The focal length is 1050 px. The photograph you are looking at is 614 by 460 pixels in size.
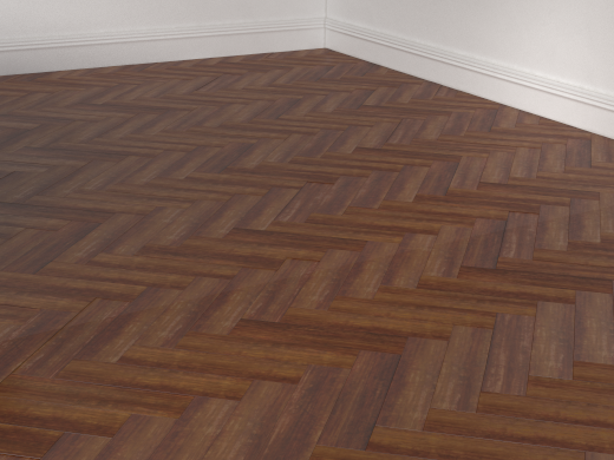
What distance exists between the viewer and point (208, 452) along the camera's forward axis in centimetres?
280

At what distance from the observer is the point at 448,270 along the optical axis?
3.98m

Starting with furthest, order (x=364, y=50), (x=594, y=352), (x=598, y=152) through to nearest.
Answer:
(x=364, y=50) → (x=598, y=152) → (x=594, y=352)

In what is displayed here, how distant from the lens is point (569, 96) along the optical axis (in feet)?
19.9

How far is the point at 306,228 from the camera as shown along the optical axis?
4.41 m

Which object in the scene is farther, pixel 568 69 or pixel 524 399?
pixel 568 69

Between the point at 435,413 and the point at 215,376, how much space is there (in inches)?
26.6

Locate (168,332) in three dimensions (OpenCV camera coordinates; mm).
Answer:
(-449, 332, 3475)

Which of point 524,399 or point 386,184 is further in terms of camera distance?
point 386,184

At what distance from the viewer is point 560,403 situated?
3022mm

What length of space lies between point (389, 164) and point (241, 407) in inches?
99.1

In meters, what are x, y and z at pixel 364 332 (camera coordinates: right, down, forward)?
(0.19, 0.34, 3.47)

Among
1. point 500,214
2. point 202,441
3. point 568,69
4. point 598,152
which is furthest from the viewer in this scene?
point 568,69

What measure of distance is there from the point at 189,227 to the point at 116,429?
1608 mm

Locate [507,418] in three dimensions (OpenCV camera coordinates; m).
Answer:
(0.57, 0.53, 2.95)

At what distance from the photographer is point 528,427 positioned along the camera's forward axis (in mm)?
2900

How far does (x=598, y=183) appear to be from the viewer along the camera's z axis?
5.04 meters

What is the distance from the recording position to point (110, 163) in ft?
17.3

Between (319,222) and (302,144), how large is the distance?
124 cm

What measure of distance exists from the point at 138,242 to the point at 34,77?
3305mm

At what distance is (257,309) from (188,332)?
0.28 meters

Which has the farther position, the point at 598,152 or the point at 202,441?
the point at 598,152

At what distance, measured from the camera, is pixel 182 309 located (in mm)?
3639
